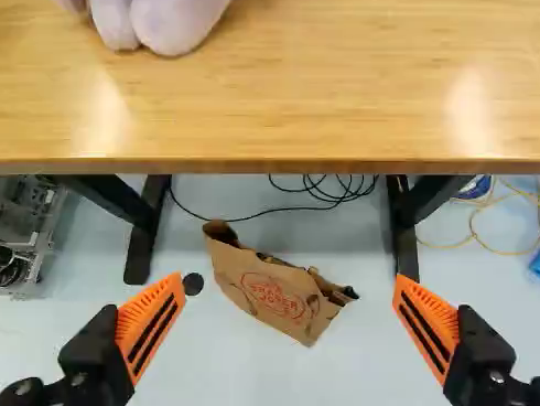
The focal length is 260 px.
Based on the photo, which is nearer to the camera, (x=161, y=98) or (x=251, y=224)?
(x=161, y=98)

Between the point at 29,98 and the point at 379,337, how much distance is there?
2.882ft

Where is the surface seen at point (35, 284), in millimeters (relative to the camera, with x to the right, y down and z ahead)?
(-732, 257, 859)

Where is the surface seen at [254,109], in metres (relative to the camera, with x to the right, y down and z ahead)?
(-0.012, -0.075, 0.221)

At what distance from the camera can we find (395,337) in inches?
28.87

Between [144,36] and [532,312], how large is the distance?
1.16 meters

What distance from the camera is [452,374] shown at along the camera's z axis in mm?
104

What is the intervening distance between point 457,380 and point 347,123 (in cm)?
17.7

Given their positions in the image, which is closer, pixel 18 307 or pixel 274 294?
pixel 274 294

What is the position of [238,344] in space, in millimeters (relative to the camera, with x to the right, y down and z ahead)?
(-94, 426, 768)

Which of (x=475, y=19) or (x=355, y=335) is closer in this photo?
(x=475, y=19)

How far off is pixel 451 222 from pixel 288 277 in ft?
2.29

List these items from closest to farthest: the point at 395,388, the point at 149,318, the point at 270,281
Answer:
1. the point at 149,318
2. the point at 270,281
3. the point at 395,388

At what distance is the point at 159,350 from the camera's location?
0.78 metres

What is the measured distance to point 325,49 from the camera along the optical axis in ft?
0.81

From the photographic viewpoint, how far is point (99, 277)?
899 mm

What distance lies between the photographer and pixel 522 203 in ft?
2.92

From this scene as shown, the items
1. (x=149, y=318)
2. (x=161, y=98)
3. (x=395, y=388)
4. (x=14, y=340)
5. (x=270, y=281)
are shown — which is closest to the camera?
(x=149, y=318)

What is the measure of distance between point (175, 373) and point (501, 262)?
1097 mm

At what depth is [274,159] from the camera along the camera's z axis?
20.1 centimetres

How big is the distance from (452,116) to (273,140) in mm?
144

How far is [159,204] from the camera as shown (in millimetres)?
977

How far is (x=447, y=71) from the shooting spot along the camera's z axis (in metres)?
0.22
